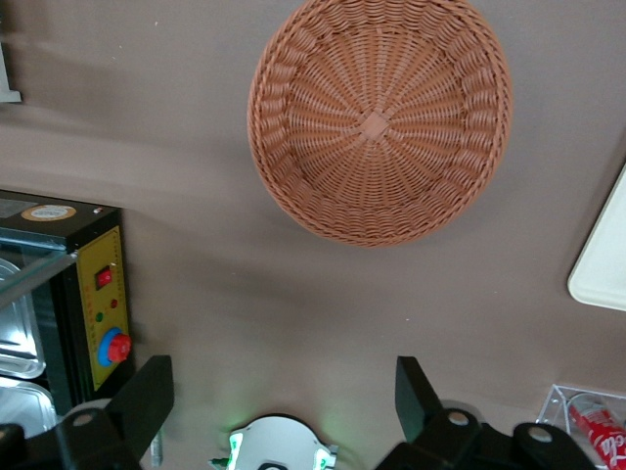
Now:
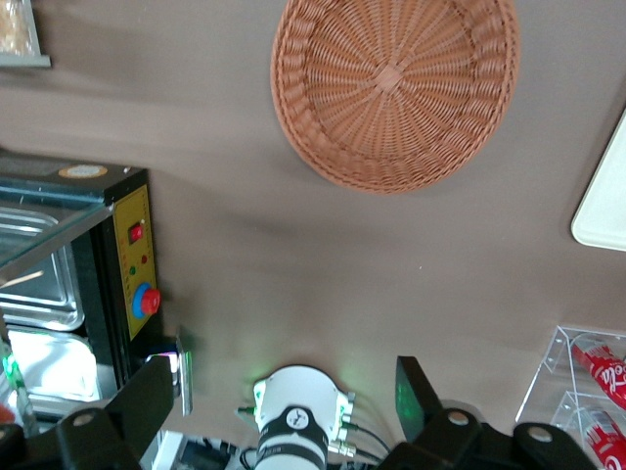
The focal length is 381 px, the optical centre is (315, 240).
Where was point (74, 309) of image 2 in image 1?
[35, 357]
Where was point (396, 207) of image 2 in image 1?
[382, 256]
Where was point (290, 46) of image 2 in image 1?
[269, 91]
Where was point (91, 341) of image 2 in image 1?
[52, 391]
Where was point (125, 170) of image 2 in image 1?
[96, 211]
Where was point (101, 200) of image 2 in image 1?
[62, 247]
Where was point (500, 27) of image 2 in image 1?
[491, 79]
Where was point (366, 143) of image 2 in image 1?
[350, 192]
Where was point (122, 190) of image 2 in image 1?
[89, 235]
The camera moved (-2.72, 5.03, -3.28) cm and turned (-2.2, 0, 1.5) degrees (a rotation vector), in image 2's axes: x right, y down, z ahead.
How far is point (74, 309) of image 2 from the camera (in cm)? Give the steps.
Same point in image 1: (35, 357)
Lens distortion: small
Without the rotation = (35, 357) rotated by (2.2, 0, -1.5) degrees = (41, 348)
Shift in y = 348 - 309 = 39 px
Pixels from centre = 348 - 240 = 108 px
Depth = (focal length * move down - pixels from centre * move ahead) / shift = (381 * 5.03 - 108 * (-3.28)) / 39 = (1916.43 - (-354.24)) / 39 = 2270.67 / 39 = 58.2 cm
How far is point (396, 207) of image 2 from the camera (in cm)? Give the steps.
Same point in image 1: (382, 256)
Lens distortion: small
Without the rotation = (382, 256) rotated by (2.2, 0, -1.5) degrees = (382, 240)
Shift in y = 240 - 207 = 33 px
Pixels from centre = 240 - 240 = 0 px
Depth = (focal length * move down - pixels from centre * move ahead) / shift = (381 * 5.03 - 0 * (-3.28)) / 33 = (1916.43 - 0) / 33 = 1916.43 / 33 = 58.1 cm
